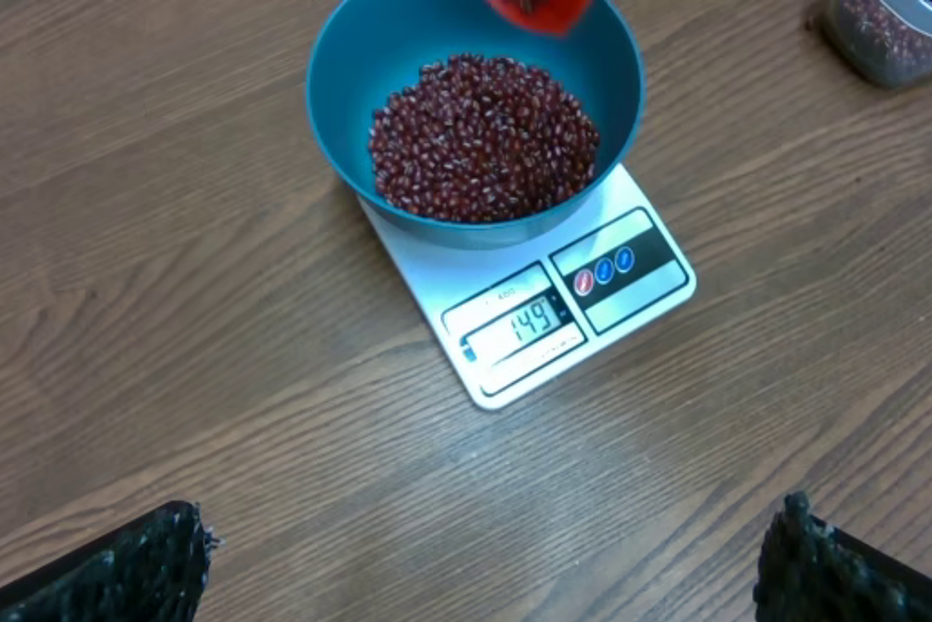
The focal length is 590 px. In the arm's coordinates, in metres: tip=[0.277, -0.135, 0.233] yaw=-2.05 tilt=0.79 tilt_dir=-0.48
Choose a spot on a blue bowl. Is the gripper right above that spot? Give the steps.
Blue bowl: pixel (385, 37)
Going straight down, the gripper lands at: (488, 533)
Error right in the image: about -0.062 m
Error up in the image: about 0.267 m
Image right, in the arm's axes = (cos(yaw), sin(yaw)) = (cos(-2.05), sin(-2.05)) = (-0.461, -0.887)
Image up, in the arm's axes = (-sin(yaw), cos(yaw)) = (0.887, -0.461)
Move = error right * image right + error up * image up = -0.062 * (-0.461, -0.887) + 0.267 * (0.887, -0.461) = (0.265, -0.068) m
Target = tip + move = (0.277, -0.135) + (0.265, -0.068) = (0.542, -0.203) m
Length of the move = sqrt(0.265^2 + (-0.068)^2) = 0.274 m
Lined up (within 0.02 m)? 0.274 >= 0.02, so no
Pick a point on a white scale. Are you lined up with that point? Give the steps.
White scale: pixel (533, 301)
Going straight down, the gripper lands at: (488, 533)
Error right in the image: about 0.025 m
Error up in the image: about 0.128 m
Image right, in the arm's axes = (cos(yaw), sin(yaw)) = (cos(-2.05), sin(-2.05)) = (-0.461, -0.887)
Image up, in the arm's axes = (-sin(yaw), cos(yaw)) = (0.887, -0.461)
Move = error right * image right + error up * image up = 0.025 * (-0.461, -0.887) + 0.128 * (0.887, -0.461) = (0.102, -0.081) m
Target = tip + move = (0.277, -0.135) + (0.102, -0.081) = (0.379, -0.216) m
Length of the move = sqrt(0.102^2 + (-0.081)^2) = 0.130 m
Lined up (within 0.02 m)? 0.130 >= 0.02, so no
